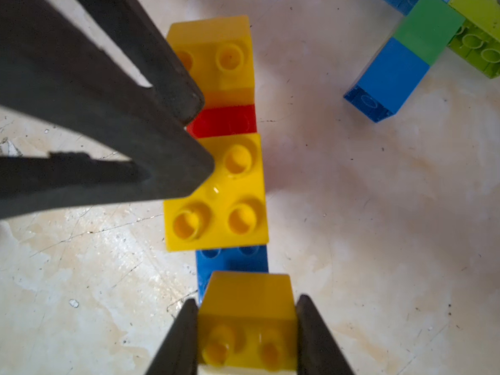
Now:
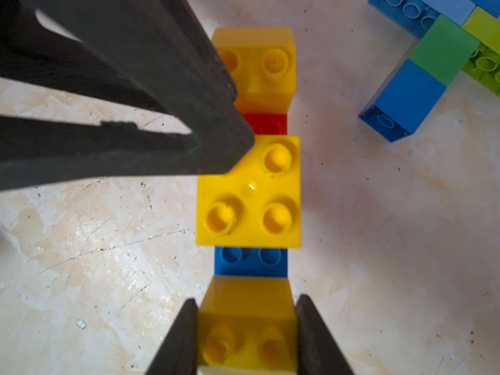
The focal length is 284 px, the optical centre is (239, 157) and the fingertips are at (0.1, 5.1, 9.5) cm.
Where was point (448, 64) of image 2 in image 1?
[432, 41]
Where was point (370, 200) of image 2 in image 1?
[353, 180]
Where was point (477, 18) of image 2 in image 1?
out of view
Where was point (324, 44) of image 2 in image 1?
[309, 23]
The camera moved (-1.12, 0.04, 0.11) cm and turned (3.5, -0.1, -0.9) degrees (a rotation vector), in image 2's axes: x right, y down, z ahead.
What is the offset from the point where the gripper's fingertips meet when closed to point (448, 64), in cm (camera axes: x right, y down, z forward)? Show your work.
In image 1: (432, 41)
Lens distortion: small
With the camera's turn undone = (432, 41) rotated by (-3.5, 0.1, 0.9) degrees = (430, 64)
Parallax in x = 430 − 448 = -18 px
Pixels from centre = 430 − 239 = 191 px
Depth = (focal length × move right − pixels from centre × move ahead) ÷ parallax = (284 × (-1.12) − 191 × 0.11) ÷ (-18) = (-318.08 − 21.01) ÷ (-18) = -339.09 ÷ (-18) = 18.8 cm
Right of the camera ≈ 13.9 cm
Down from the camera ≈ -5.8 cm
From the fingertips = (right, down, depth) − fingertips = (13.9, -5.8, 18.8) − (0.1, 5.1, 9.5) = (13.8, -10.9, 9.3) cm
Between the fingers? no
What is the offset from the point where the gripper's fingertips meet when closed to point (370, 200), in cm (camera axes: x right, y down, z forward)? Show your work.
In image 1: (353, 180)
Lens distortion: small
With the camera's turn undone = (353, 180) rotated by (-3.5, 0.1, 0.9) degrees = (354, 199)
Parallax in x = 354 − 370 = -16 px
Pixels from centre = 354 − 239 = 115 px
Depth = (focal length × move right − pixels from centre × move ahead) ÷ parallax = (284 × (-1.12) − 115 × 0.11) ÷ (-16) = (-318.08 − 12.65) ÷ (-16) = -330.73 ÷ (-16) = 20.7 cm
Right of the camera = (x − centre x) × depth ÷ focal length = (370 − 239) × 20.7 ÷ 284 = 9.5 cm
Down from the camera = (y − centre y) × depth ÷ focal length = (200 − 157) × 20.7 ÷ 284 = 3.1 cm
From the fingertips = (right, down, depth) − fingertips = (9.5, 3.1, 20.7) − (0.1, 5.1, 9.5) = (9.4, -2.0, 11.2) cm
Between the fingers? no
